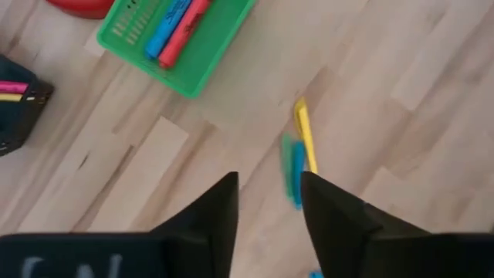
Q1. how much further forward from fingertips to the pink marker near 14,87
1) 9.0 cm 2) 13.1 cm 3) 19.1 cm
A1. 3) 19.1 cm

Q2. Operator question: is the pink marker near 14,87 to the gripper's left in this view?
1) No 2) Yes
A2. 2) Yes

